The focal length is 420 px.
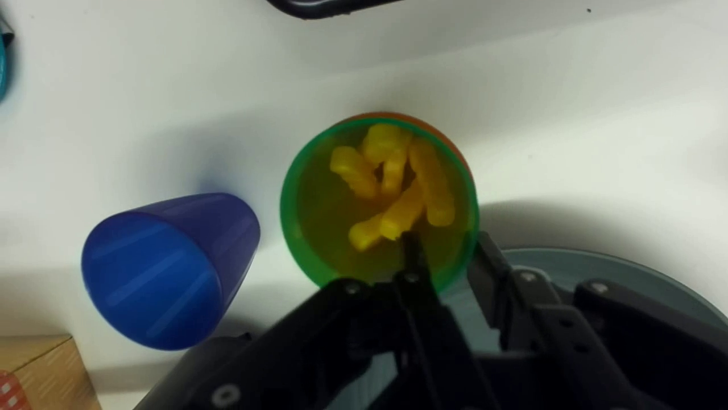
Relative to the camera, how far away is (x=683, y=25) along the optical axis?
0.681 ft

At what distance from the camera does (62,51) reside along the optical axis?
266mm

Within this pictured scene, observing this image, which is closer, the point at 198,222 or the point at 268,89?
the point at 198,222

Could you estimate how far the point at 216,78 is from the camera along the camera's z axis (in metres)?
0.256

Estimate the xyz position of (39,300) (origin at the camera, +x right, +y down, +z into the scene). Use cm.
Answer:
(-26.7, 7.8, 34.3)

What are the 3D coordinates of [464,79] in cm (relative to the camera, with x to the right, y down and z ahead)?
(5.6, -7.0, 23.2)

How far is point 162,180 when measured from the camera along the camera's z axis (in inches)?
11.24

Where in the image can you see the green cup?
[327,210]

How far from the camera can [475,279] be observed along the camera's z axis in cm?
15.8

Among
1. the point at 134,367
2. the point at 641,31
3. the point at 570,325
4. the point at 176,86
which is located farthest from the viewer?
the point at 134,367

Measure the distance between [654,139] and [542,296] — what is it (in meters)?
0.168

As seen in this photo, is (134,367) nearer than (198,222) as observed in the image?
No

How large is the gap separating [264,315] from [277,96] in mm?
159

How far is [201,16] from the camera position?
9.63 inches

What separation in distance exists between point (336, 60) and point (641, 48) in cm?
16.0

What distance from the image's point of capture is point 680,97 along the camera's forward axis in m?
0.219

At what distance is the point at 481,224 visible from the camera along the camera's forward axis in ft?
0.851

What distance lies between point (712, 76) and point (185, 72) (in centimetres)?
29.2
